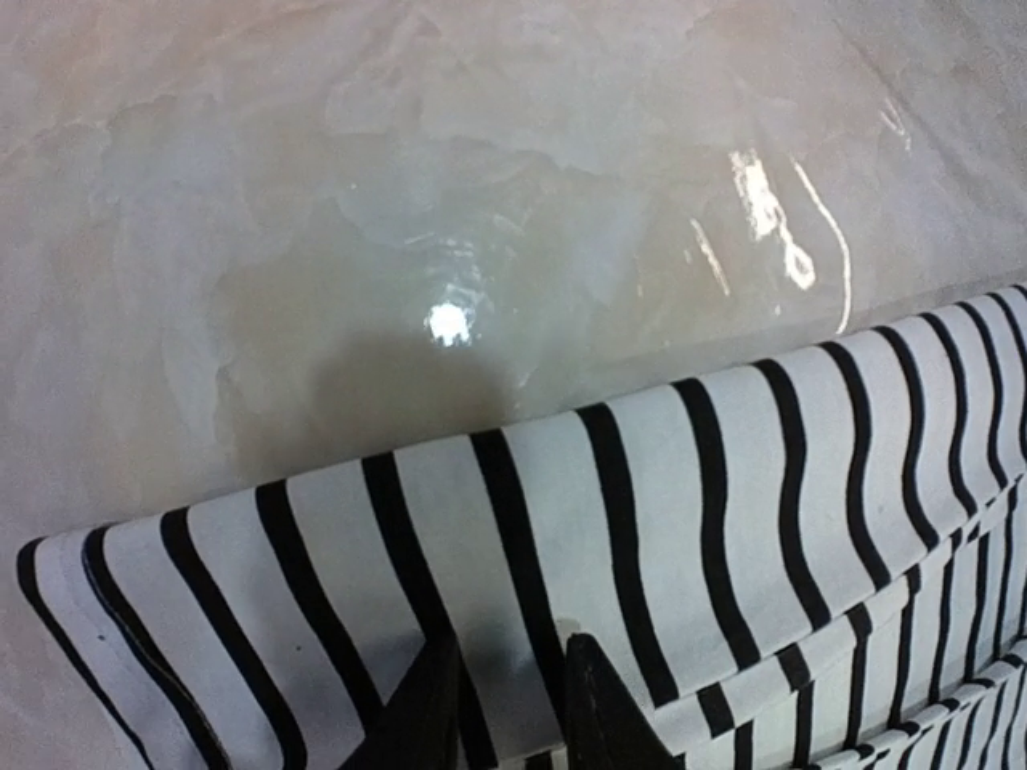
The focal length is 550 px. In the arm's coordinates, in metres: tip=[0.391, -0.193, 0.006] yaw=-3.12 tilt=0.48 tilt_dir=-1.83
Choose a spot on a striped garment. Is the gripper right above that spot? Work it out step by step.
Striped garment: pixel (722, 512)
Going straight down, the gripper lands at: (511, 659)
Offset right in the image ≈ 0.040 m
Offset up in the image ≈ 0.027 m
Image right, in the arm's axes = (cos(yaw), sin(yaw)) = (cos(-3.12), sin(-3.12)) = (-1.000, -0.022)
Image up, in the arm's axes = (-sin(yaw), cos(yaw)) = (0.022, -1.000)
Move = offset right · image right + offset up · image up = 0.040 · (-1.000, -0.022) + 0.027 · (0.022, -1.000) = (-0.039, -0.028) m
Target = tip + move = (0.391, -0.193) + (-0.039, -0.028) = (0.352, -0.221) m
Distance to move = √((-0.039)² + (-0.028)²) = 0.048 m
Lined up (within 0.02 m)? 0.048 ≥ 0.02, so no
